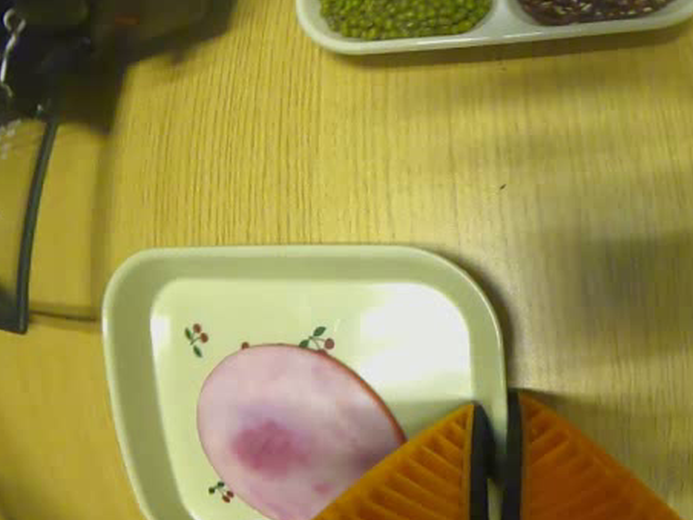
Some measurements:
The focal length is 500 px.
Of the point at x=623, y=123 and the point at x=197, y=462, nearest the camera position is the point at x=623, y=123.
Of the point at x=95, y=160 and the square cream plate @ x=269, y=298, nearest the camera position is the square cream plate @ x=269, y=298.
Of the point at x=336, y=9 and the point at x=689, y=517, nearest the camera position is the point at x=689, y=517.
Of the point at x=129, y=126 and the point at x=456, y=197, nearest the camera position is the point at x=456, y=197.
